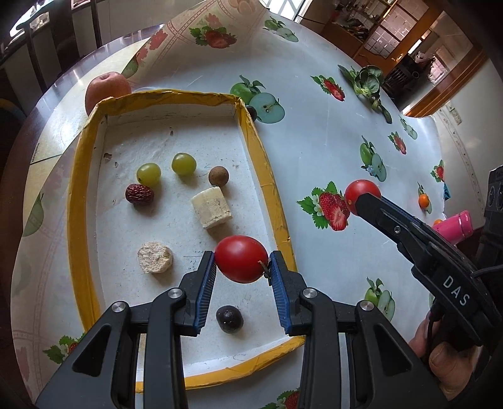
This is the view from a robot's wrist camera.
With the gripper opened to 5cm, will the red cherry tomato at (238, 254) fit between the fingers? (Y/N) Y.
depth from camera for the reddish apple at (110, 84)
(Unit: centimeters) 16.0cm.
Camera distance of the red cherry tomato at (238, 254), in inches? 4.3in.
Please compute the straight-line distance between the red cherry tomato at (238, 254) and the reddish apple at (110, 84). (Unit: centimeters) 24.1cm.
